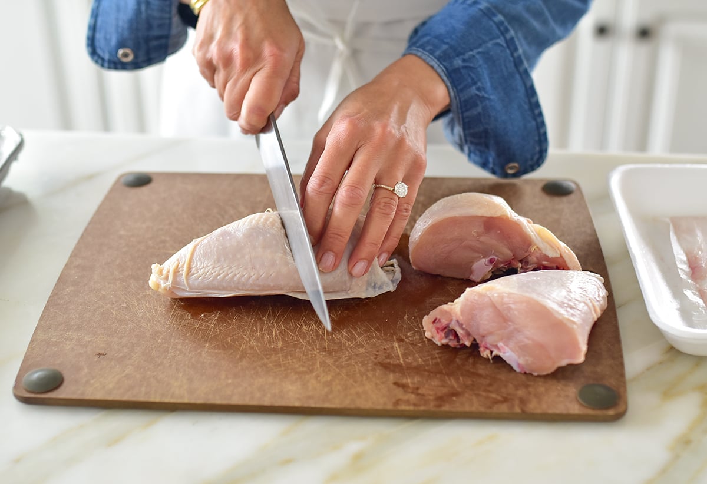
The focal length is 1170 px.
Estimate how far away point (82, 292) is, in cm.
86.1
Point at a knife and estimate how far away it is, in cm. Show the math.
Position in the image: (291, 214)
Opposite edges: (270, 114), (327, 328)
Size in pixels = sqrt((327 - 270)**2 + (328 - 114)**2) = 221 px
Actual size ~ 16.0 cm
Distance = focal length * actual size / size in pixels = 1170 * 16.0 / 221 = 84.7 cm
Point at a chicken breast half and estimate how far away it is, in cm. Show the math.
Position in the image: (259, 265)
Opposite edges: (153, 265), (399, 271)
Size in pixels = sqrt((399 - 153)**2 + (271 - 265)**2) = 246 px
Actual size ~ 17.7 cm
Distance = focal length * actual size / size in pixels = 1170 * 17.7 / 246 = 84.2 cm
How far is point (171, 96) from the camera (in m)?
1.23
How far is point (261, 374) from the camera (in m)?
0.77
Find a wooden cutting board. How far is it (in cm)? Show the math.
Position in the image: (286, 330)
Opposite edges: (48, 308), (621, 347)
Size in pixels = sqrt((621 - 48)**2 + (347 - 308)**2) = 574 px
Actual size ~ 39.4 cm
Distance = focal length * actual size / size in pixels = 1170 * 39.4 / 574 = 80.3 cm
